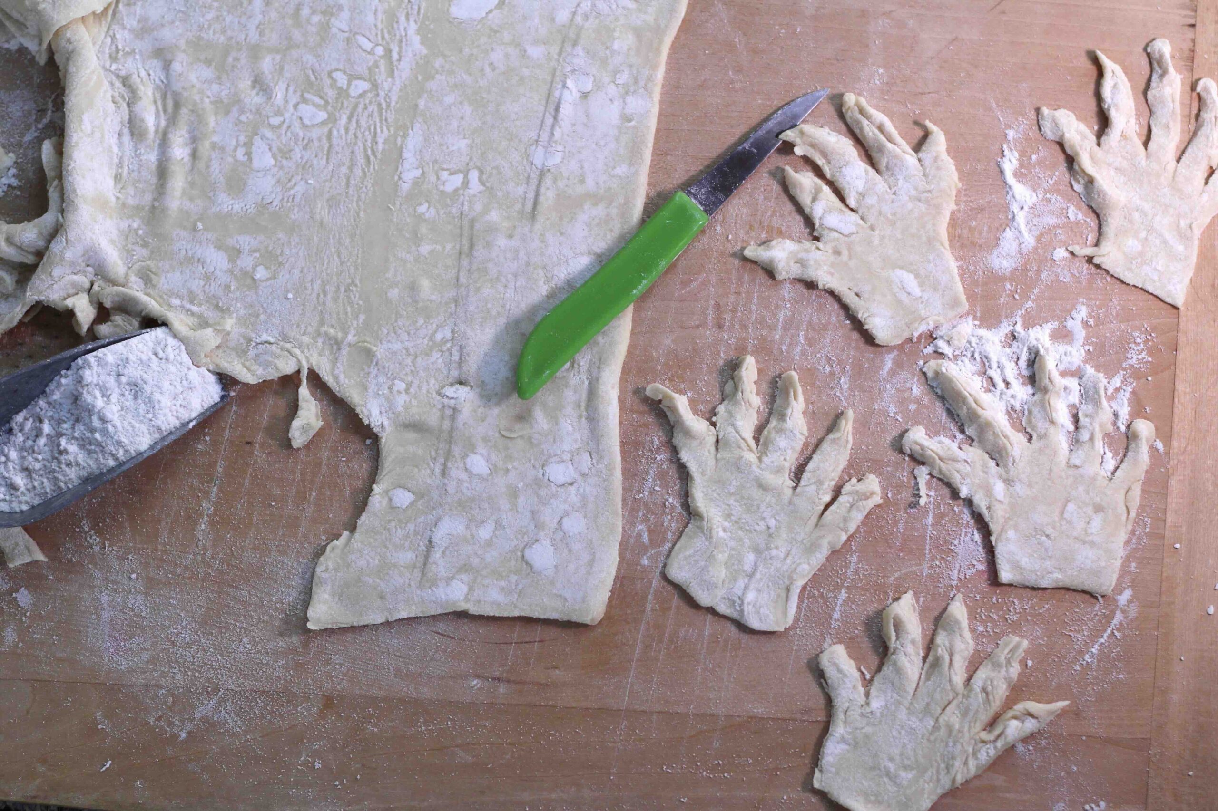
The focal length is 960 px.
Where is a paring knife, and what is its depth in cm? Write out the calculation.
Pixel: (646, 254)
Opposite edges: (516, 382), (826, 90)
Size in the image = √((826 − 516)² + (382 − 90)²) = 426 px
True size ≈ 17.1 cm
Distance = focal length × true size / size in the image = 960 × 17.1 / 426 = 38.5 cm
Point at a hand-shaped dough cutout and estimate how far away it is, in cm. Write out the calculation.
Pixel: (759, 502)
Opposite edges: (751, 358), (761, 629)
Size in the image = √((761 − 751)² + (629 − 358)²) = 271 px
True size ≈ 11.1 cm
Distance = focal length × true size / size in the image = 960 × 11.1 / 271 = 39.3 cm
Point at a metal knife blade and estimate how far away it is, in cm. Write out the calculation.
Pixel: (751, 154)
Opposite edges: (696, 202), (827, 90)
Size in the image = √((827 − 696)² + (202 − 90)²) = 172 px
True size ≈ 7.2 cm
Distance = focal length × true size / size in the image = 960 × 7.2 / 172 = 40.2 cm
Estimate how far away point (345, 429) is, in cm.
39.7
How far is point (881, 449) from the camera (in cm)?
40.3
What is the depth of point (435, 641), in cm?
39.5
